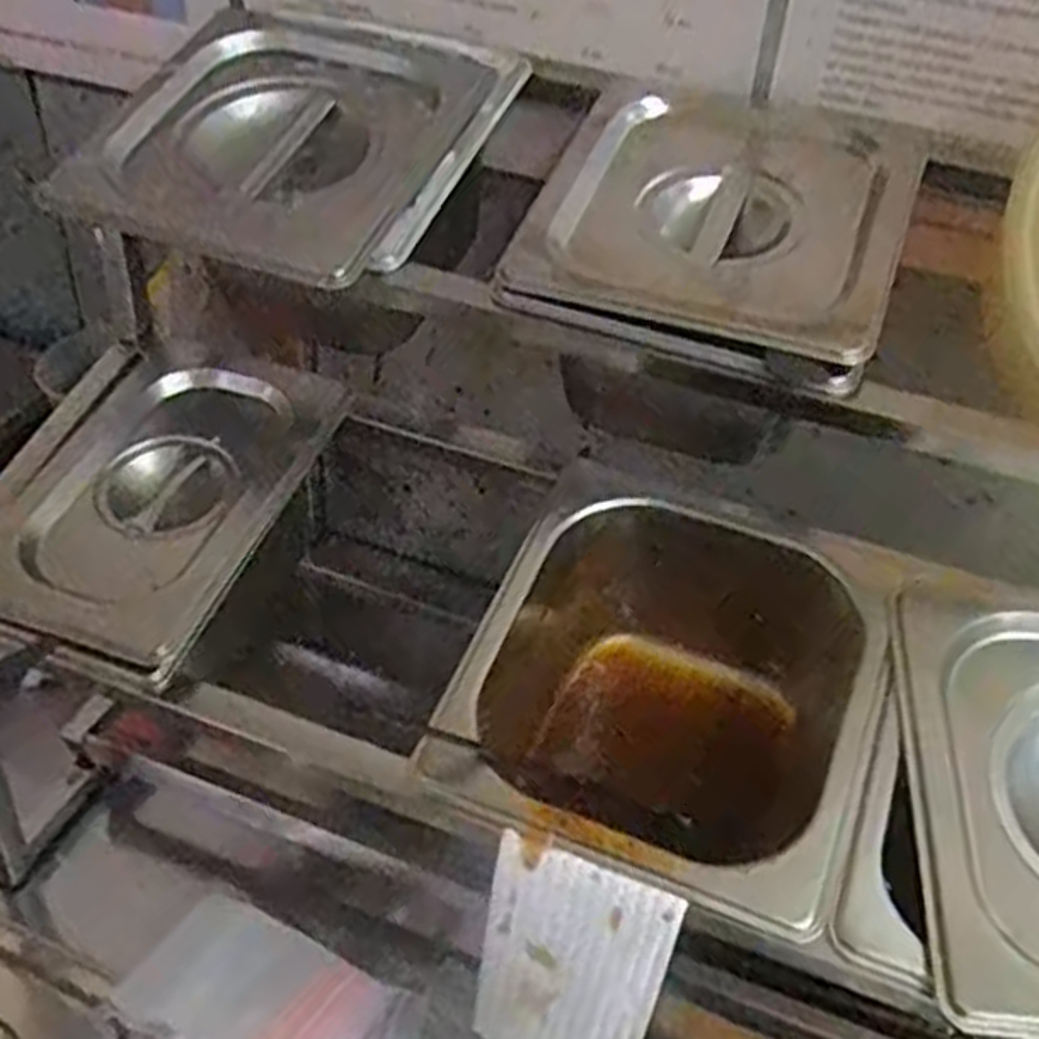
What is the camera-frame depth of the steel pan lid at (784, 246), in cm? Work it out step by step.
Edge pixels: (551, 175), (902, 254)
Actual span parallel to the image plane ~ 16.5 cm
Apparent span = sqrt((902 - 551)**2 + (254 - 175)**2) = 360 px
Focal length ~ 1110 px
Depth = focal length * actual span / apparent span = 1110 * 16.5 / 360 = 50.9 cm
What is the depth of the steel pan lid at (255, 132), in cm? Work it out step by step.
Edge pixels: (43, 197), (529, 63)
Actual span parallel to the image plane ~ 24.8 cm
Apparent span = sqrt((529 - 43)**2 + (197 - 63)**2) = 504 px
Depth = focal length * actual span / apparent span = 1110 * 24.8 / 504 = 54.6 cm
